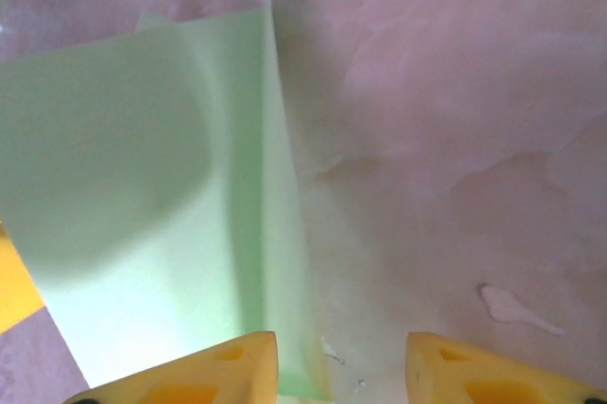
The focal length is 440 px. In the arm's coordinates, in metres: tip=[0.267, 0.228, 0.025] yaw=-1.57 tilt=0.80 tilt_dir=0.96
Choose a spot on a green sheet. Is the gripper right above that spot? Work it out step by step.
Green sheet: pixel (106, 205)
Spot straight below the gripper: (385, 333)
Offset right in the picture ~ -0.063 m
Offset up in the picture ~ 0.030 m
Picture right, in the arm's axes = (cos(yaw), sin(yaw)) = (cos(-1.57), sin(-1.57)) = (0.001, -1.000)
Picture up, in the arm's axes = (-sin(yaw), cos(yaw)) = (1.000, 0.001)
Move = offset right * picture right + offset up * picture up = -0.063 * (0.001, -1.000) + 0.030 * (1.000, 0.001) = (0.030, 0.063) m
Target = tip + move = (0.267, 0.228) + (0.030, 0.063) = (0.297, 0.291) m
Length of the move = sqrt(0.030**2 + 0.063**2) = 0.070 m
Lined up (within 0.02 m)? 0.070 >= 0.02, so no
